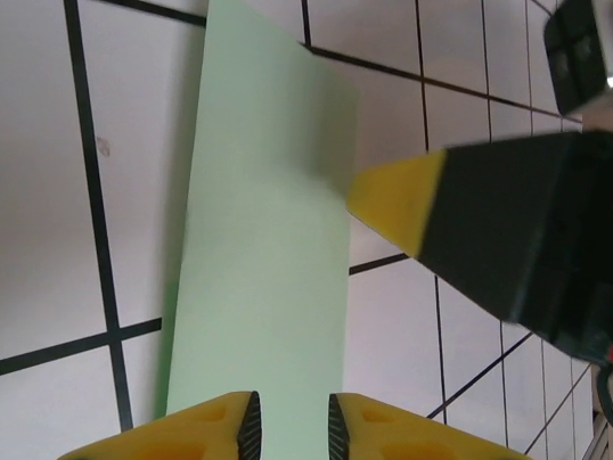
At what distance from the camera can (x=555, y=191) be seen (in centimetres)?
13.0

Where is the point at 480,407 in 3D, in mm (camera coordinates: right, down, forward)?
(125, 128, 324)

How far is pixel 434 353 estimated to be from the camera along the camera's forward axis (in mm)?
274

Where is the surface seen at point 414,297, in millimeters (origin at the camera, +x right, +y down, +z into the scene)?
(61, 39, 259)

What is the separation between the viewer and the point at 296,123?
0.191 meters

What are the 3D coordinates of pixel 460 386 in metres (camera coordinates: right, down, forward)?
(0.103, 0.105, 0.301)

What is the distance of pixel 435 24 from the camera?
0.286 metres

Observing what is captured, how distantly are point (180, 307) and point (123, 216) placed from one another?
1.39 inches

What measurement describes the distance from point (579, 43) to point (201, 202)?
0.493ft

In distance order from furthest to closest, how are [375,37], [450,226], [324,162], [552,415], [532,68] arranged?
[552,415] > [532,68] > [375,37] > [324,162] > [450,226]

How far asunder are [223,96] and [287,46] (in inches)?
1.70

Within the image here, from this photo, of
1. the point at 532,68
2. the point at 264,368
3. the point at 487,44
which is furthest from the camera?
the point at 532,68

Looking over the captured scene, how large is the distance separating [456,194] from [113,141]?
10.3 centimetres

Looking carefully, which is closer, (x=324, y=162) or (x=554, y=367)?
(x=324, y=162)

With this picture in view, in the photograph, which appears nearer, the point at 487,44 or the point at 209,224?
the point at 209,224

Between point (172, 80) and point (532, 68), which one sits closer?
point (172, 80)

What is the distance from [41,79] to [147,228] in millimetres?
50

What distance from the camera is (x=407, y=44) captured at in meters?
0.260

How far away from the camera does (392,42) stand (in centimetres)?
24.8

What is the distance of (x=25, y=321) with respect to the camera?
113 millimetres

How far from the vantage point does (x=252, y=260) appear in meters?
0.171

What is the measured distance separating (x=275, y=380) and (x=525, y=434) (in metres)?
0.323

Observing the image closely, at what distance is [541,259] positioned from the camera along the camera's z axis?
13.3 cm
